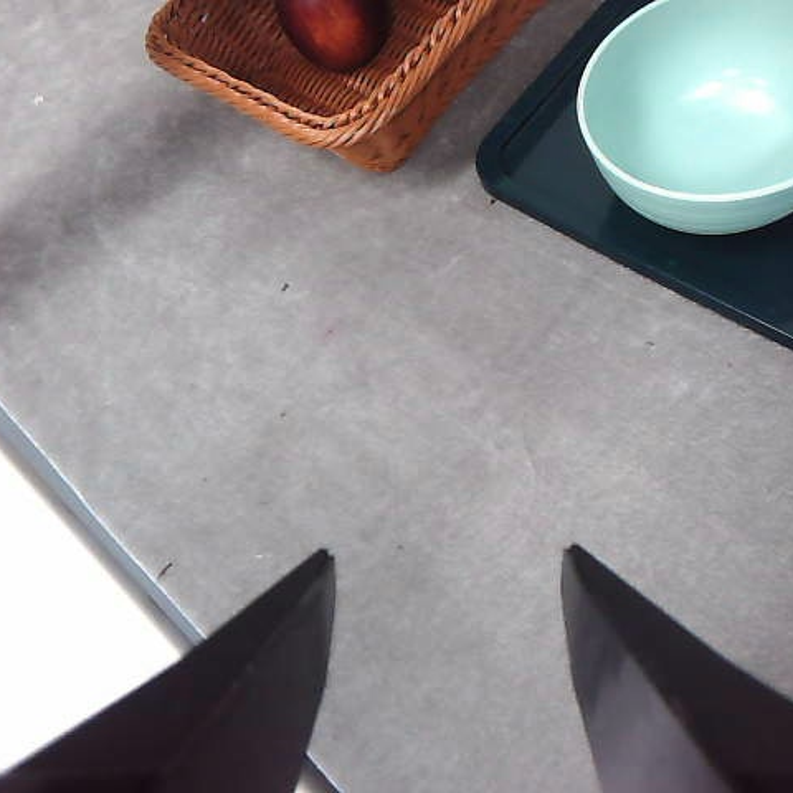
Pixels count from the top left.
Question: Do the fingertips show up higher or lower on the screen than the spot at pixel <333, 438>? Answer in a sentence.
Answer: The fingertips are lower in the image.

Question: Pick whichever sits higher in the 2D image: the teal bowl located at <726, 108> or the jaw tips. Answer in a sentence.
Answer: The teal bowl located at <726, 108> is higher in the 2D image.

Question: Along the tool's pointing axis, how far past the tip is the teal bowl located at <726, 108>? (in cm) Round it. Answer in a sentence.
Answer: Looking down the gripper's axis, the fingertips are behind the teal bowl located at <726, 108> by 28 cm.

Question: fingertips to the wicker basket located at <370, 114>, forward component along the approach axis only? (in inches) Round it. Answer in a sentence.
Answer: Counting only the direction the gripper points, the wicker basket located at <370, 114> is ahead of the jaw tips by 11 in.

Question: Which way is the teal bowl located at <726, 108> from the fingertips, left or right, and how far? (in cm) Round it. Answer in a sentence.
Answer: With respect to the gripper tips, the lateral displacement of the teal bowl located at <726, 108> is 14 cm to the right.

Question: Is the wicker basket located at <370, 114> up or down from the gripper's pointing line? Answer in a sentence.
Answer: In the gripper's own frame, pointing straight at the wicker basket located at <370, 114> requires the gripper to move up.

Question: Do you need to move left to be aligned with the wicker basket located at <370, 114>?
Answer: yes

